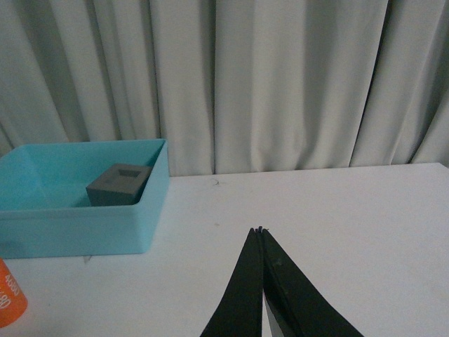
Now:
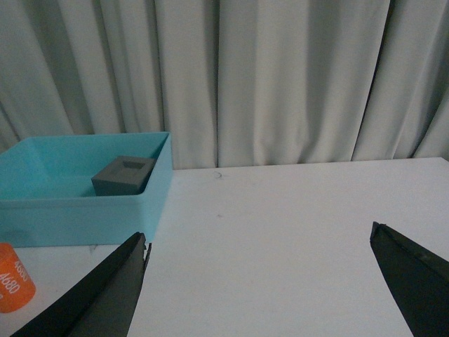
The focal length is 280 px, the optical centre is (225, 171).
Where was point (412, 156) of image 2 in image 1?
[410, 161]
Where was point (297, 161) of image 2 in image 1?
[295, 168]
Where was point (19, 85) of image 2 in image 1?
[12, 92]
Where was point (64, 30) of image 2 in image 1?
[58, 37]
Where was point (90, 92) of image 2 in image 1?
[85, 99]
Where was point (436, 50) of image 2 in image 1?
[432, 57]
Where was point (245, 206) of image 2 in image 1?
[242, 214]
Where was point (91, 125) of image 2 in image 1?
[86, 132]
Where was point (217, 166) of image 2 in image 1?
[214, 172]
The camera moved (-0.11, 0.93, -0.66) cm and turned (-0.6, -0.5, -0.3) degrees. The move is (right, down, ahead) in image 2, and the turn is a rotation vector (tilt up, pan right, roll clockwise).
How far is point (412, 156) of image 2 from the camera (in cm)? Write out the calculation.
Same point in image 1: (410, 161)
Lens distortion: small
Corrected for the turn = (410, 161) rotated by (0.6, 0.5, 0.3) degrees = (414, 159)
Shift in y = 159 - 156 = 3 px, too small to triangulate
Depth by eye ~ 68.6 cm
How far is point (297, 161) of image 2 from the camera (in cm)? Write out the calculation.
Same point in image 1: (295, 168)
Lens distortion: small
Corrected for the turn = (295, 168) rotated by (0.6, 0.5, 0.3) degrees = (298, 165)
Shift in y = 165 - 161 = 4 px, too small to triangulate
Depth by eye ~ 68.4 cm
